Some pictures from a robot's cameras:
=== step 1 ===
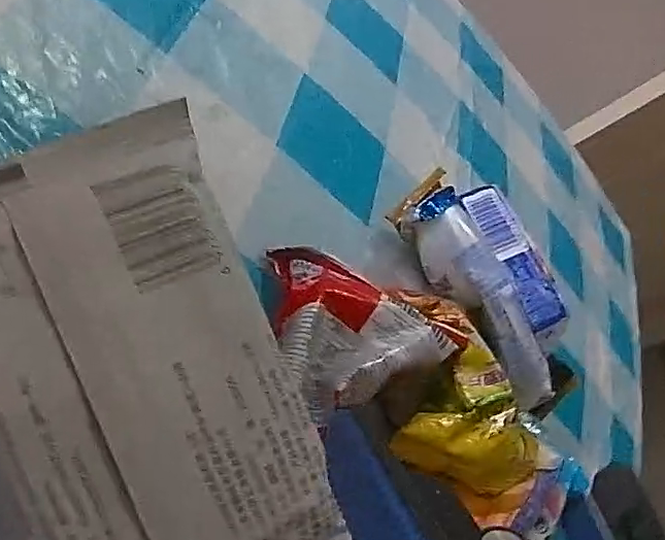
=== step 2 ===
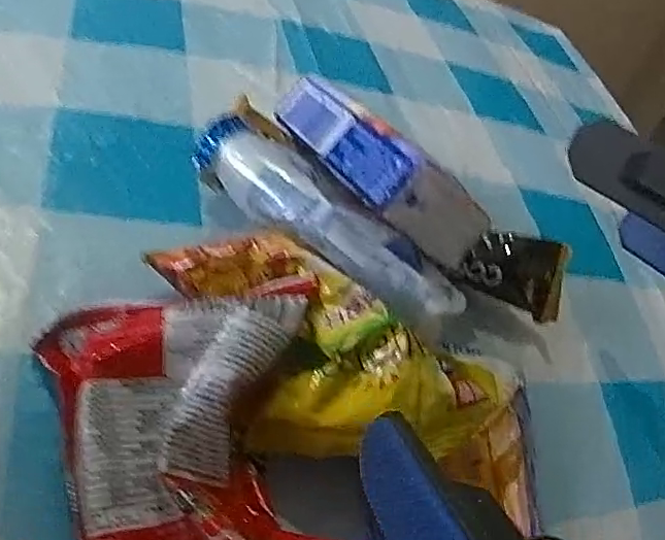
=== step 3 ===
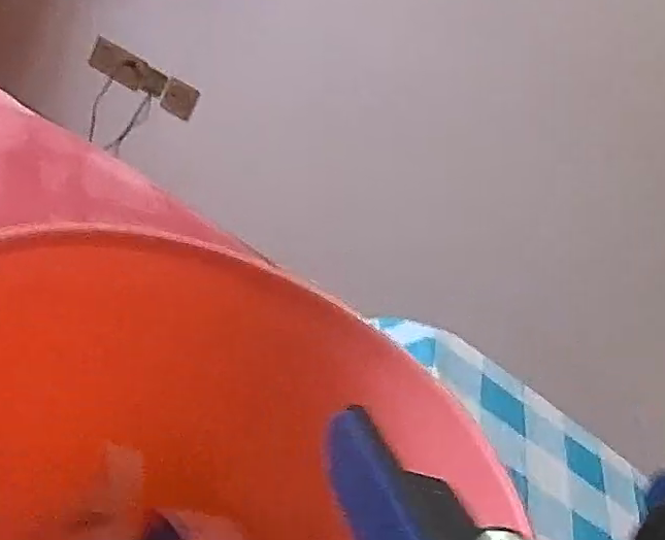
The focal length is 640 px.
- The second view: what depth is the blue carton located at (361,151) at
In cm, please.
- About 20.3 centimeters
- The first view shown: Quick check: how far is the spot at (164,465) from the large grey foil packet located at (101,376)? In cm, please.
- About 2.7 centimeters
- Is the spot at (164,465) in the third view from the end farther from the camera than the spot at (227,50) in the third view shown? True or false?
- False
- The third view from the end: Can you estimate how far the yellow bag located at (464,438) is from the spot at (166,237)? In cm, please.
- About 13.2 centimeters
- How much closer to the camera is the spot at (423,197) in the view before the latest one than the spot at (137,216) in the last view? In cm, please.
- 47.3 centimeters
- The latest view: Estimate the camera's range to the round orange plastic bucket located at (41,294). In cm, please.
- About 19.2 centimeters
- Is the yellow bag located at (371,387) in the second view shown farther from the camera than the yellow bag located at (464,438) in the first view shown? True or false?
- False
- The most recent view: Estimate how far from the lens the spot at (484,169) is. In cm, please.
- About 149.5 centimeters
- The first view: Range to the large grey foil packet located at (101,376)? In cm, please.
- About 13.8 centimeters
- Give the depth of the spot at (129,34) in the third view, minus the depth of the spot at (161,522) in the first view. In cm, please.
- 143.0 centimeters
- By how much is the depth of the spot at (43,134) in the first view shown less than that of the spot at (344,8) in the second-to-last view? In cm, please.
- 20.5 centimeters
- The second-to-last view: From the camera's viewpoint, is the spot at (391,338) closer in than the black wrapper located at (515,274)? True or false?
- True
